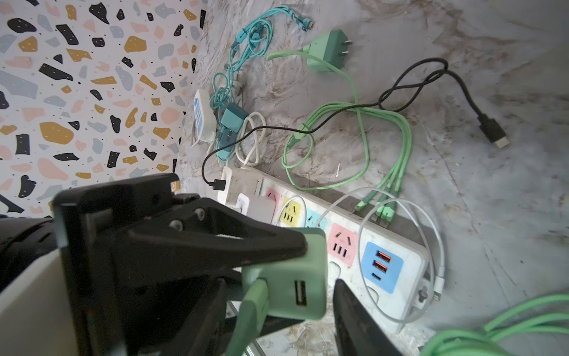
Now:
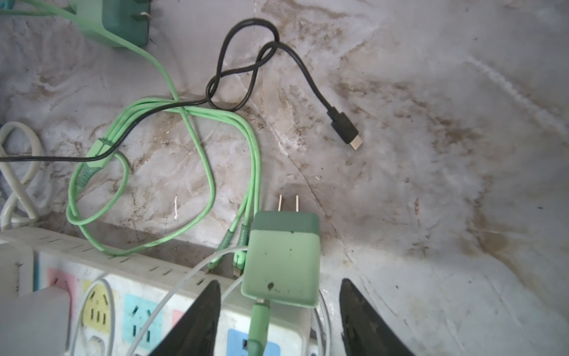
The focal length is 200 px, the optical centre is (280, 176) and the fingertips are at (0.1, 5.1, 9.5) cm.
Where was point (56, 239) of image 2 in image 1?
[268, 175]
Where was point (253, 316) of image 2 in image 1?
[387, 238]
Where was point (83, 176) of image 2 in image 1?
[290, 143]
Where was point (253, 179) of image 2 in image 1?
[402, 159]
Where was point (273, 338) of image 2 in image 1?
[399, 253]
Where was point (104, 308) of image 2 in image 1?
[292, 213]
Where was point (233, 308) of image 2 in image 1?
[373, 230]
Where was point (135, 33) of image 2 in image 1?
[337, 63]
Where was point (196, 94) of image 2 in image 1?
[368, 99]
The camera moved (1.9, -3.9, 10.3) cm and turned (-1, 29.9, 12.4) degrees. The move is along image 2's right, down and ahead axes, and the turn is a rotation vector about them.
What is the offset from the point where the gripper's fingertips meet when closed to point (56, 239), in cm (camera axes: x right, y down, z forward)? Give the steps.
Same point in image 1: (268, 175)
Lens distortion: small
With the camera's turn undone = (268, 175) rotated by (1, -29.9, -12.4) degrees = (149, 187)
Parallax in x = 149 - 56 = 93 px
Pixels from centre = 149 - 280 = -131 px
Depth = (focal length * move right - pixels from centre * move ahead) / parallax = (200 * 1.9 - (-131) * 10.3) / 93 = (380 - (-1349.3)) / 93 = 1729.3 / 93 = 18.6 cm
Right of the camera ~ -20.9 cm
Down from the camera ~ 5.5 cm
From the fingertips = (right, down, depth) - fingertips = (-20.9, 5.5, 18.6) - (0.1, 5.1, 9.5) = (-21.0, 0.4, 9.1) cm
Between the fingers? no
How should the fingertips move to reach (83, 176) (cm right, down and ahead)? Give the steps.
Same point in image 1: (290, 143)
Lens distortion: small
With the camera's turn undone = (290, 143) rotated by (1, -29.9, -12.4) degrees = (169, 146)
Parallax in x = 169 - 83 = 86 px
Pixels from centre = 169 - 280 = -111 px
Depth = (focal length * move right - pixels from centre * move ahead) / parallax = (200 * 1.9 - (-111) * 10.3) / 86 = (380 - (-1143.3)) / 86 = 1523.3 / 86 = 17.7 cm
Right of the camera = (x - centre x) * depth / focal length = (83 - 280) * 17.7 / 200 = -17.4 cm
Down from the camera = (y - centre y) * depth / focal length = (176 - 176) * 17.7 / 200 = 0.0 cm
From the fingertips = (right, down, depth) - fingertips = (-17.4, 0.0, 17.7) - (0.1, 5.1, 9.5) = (-17.5, -5.1, 8.2) cm
Between the fingers? no
